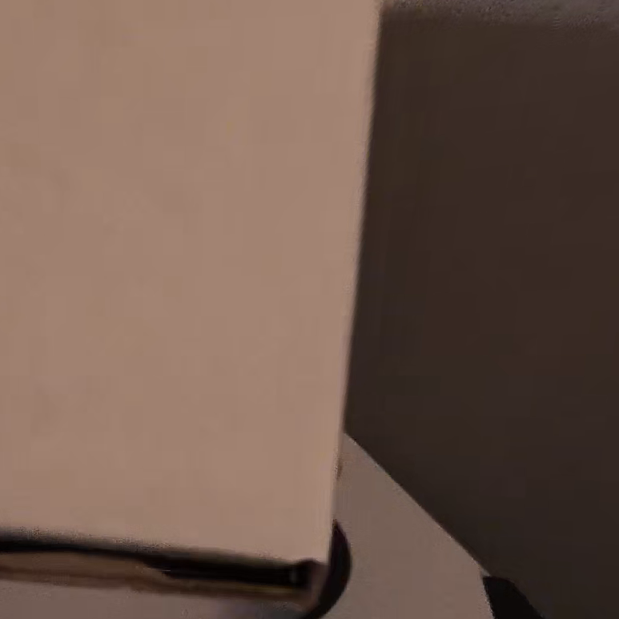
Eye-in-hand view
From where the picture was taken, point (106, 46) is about 68 mm away.
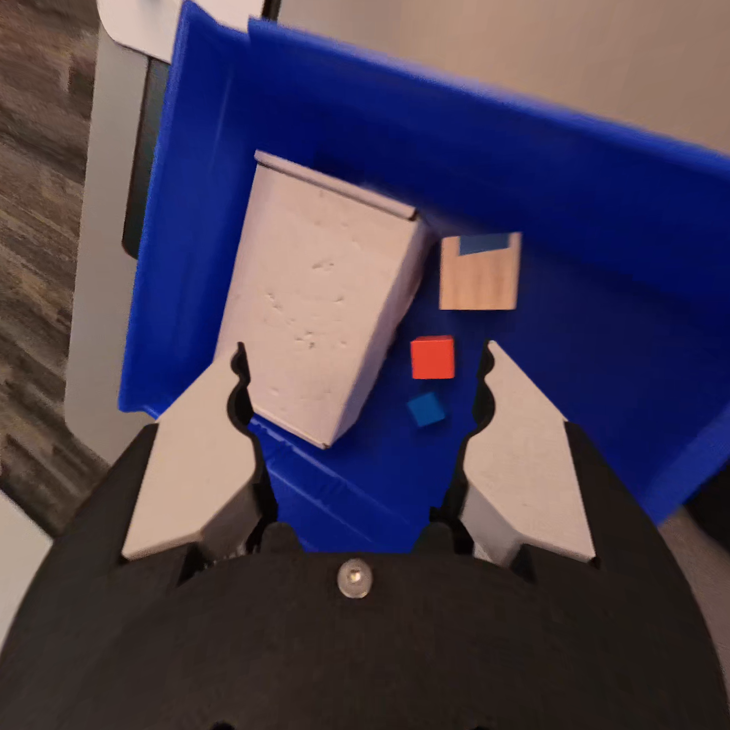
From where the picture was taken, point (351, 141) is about 175 mm away.
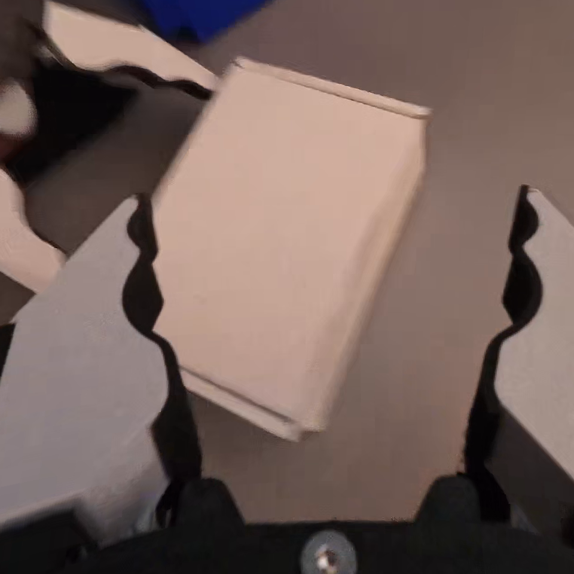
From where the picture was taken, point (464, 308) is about 241 mm away.
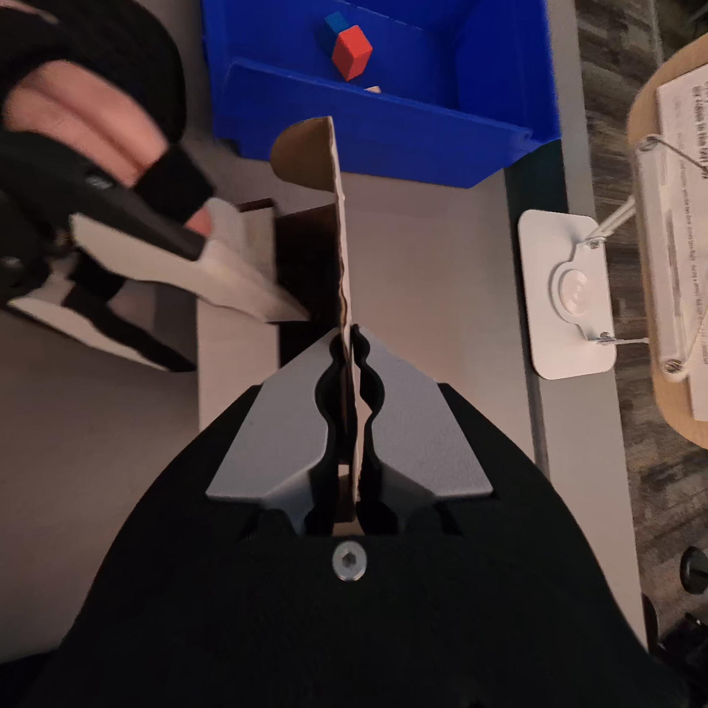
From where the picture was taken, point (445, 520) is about 60 mm away.
